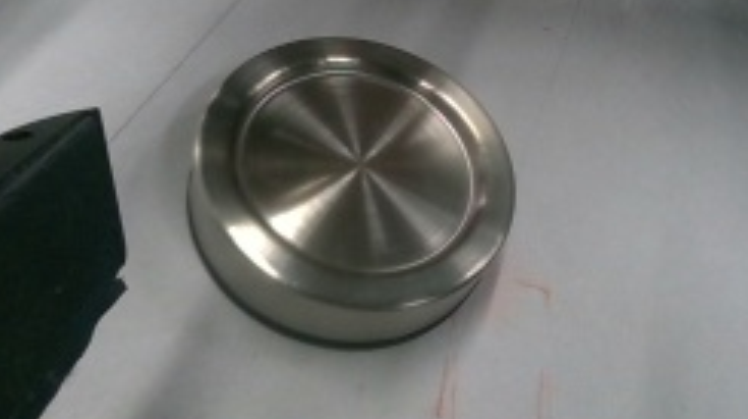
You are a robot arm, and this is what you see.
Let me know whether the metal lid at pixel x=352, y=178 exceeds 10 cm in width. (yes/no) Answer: No.
